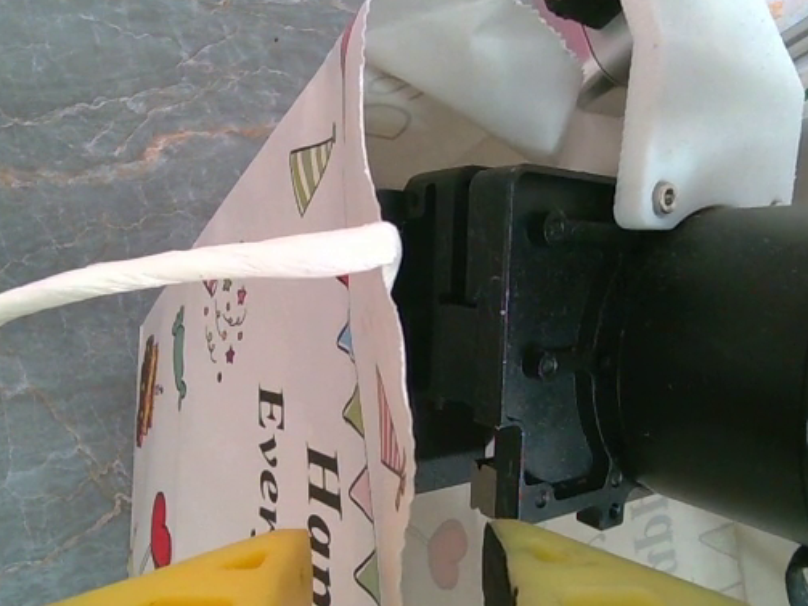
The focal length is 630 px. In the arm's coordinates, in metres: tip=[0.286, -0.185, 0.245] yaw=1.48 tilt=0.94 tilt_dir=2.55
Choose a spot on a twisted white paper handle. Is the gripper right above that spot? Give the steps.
Twisted white paper handle: pixel (349, 251)
Spot straight below the gripper: (115, 546)
Offset right in the picture ≈ -0.016 m, ignoring height (the point only appears right of the landing spot because of the viewpoint)
Offset up in the picture ≈ 0.041 m
Picture right, in the arm's axes = (cos(yaw), sin(yaw)) = (cos(1.48), sin(1.48)) = (0.091, 0.996)
Picture up, in the arm's axes = (-sin(yaw), cos(yaw)) = (-0.996, 0.091)
Move = offset right × picture right + offset up × picture up = -0.016 × (0.091, 0.996) + 0.041 × (-0.996, 0.091) = (-0.042, -0.012) m
Goal = tip + move = (0.286, -0.185) + (-0.042, -0.012) = (0.244, -0.197) m
Distance to move = √((-0.042)² + (-0.012)²) = 0.044 m
Lined up (within 0.02 m)? 0.044 ≥ 0.02, so no
